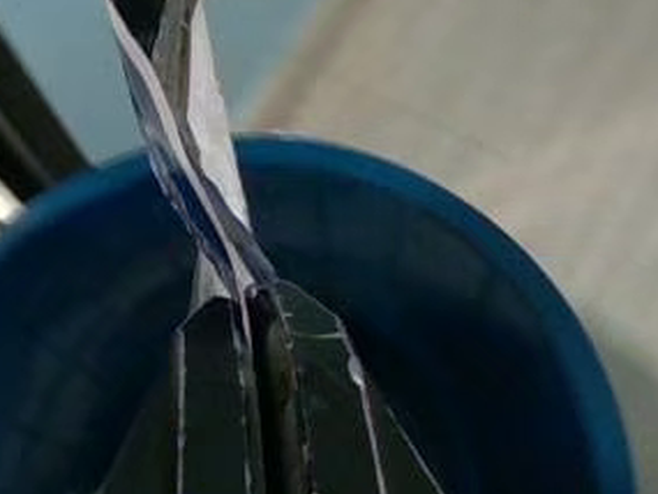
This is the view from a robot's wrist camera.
The spot at <377, 118> sits 76.5cm from the camera.
Comparing how far the spot at <333, 409> and the spot at <56, 303> are from the camera, the nearer is the spot at <333, 409>.
The spot at <389, 241> is at a depth of 44.4cm.
The photo places the spot at <527, 1> at a depth of 80.2cm.
The 3D distance between the spot at <56, 303> and the spot at <527, 1> comes to 50.6cm.
Looking through the camera, the spot at <275, 308> is about 9.0cm away.
